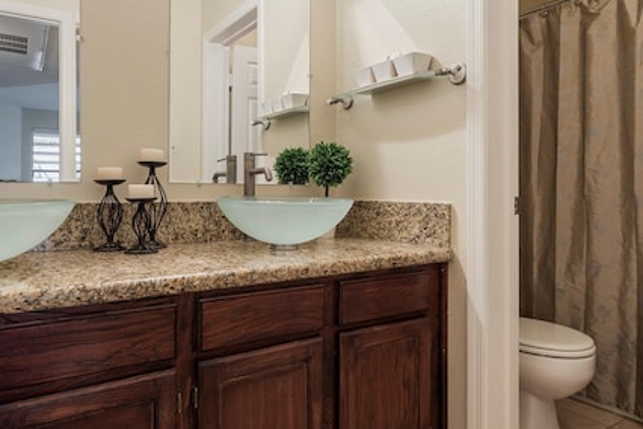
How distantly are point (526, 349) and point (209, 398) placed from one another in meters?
1.36

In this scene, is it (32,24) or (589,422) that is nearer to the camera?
(32,24)

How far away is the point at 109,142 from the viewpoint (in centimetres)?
136

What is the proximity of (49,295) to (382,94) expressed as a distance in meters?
1.36

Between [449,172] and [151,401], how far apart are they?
110 cm

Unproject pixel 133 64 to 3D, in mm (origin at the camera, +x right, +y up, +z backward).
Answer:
(-632, 504, -1393)

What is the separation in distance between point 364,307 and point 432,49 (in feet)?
2.95

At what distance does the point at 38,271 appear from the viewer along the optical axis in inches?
36.1

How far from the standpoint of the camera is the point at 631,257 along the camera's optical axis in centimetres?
219

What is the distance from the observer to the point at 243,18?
66.7 inches

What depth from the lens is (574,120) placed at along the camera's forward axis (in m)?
2.35

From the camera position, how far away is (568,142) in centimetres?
237

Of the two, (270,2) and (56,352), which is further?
(270,2)

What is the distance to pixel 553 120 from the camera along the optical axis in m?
2.47

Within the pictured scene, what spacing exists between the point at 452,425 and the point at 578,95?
1.72 metres

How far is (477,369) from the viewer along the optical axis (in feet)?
4.76

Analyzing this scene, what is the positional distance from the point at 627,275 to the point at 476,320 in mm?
1184

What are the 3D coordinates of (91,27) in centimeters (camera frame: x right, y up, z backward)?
(-74, 60, -131)

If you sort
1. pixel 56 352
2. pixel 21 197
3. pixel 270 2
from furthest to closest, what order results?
pixel 270 2
pixel 21 197
pixel 56 352

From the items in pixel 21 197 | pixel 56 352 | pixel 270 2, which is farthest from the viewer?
pixel 270 2

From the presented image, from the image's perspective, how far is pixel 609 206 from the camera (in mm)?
2257

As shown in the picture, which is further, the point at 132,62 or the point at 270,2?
the point at 270,2

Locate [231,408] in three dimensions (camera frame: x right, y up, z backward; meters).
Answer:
(-0.22, -0.45, -1.03)
